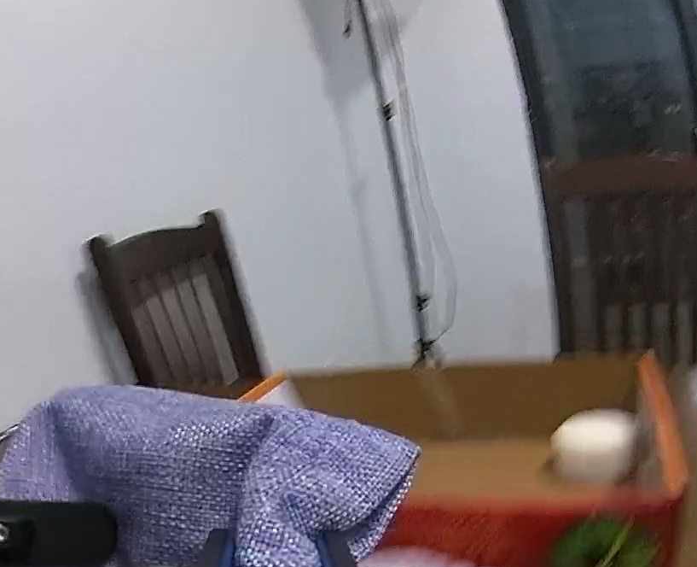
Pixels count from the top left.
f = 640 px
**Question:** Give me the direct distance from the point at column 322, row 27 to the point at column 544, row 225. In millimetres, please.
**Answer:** 944 millimetres.

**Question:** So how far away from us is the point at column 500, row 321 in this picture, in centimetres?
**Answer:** 200.7 centimetres.

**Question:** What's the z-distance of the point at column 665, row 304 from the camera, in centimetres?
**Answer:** 129.2 centimetres.

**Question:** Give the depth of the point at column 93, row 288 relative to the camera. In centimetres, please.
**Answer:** 101.8 centimetres.

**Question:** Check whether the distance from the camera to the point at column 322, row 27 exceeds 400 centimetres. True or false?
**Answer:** False.

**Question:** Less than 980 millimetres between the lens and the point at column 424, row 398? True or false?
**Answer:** True.

